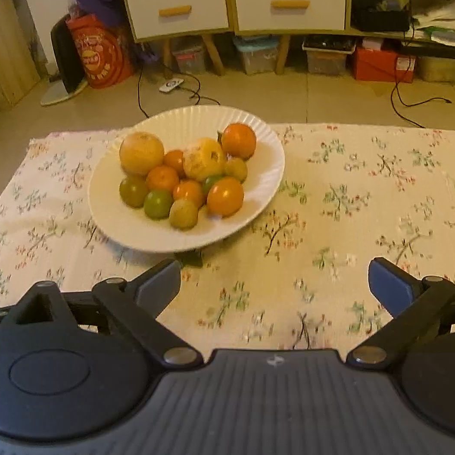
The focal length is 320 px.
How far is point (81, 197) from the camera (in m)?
0.339
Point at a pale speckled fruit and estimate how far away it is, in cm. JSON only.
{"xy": [185, 213], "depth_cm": 27.8}
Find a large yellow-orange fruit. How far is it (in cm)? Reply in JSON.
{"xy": [141, 150], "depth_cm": 31.9}
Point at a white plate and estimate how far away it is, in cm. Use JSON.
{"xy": [177, 127], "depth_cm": 38.0}
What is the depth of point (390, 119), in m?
0.952
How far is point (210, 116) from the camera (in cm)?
38.3
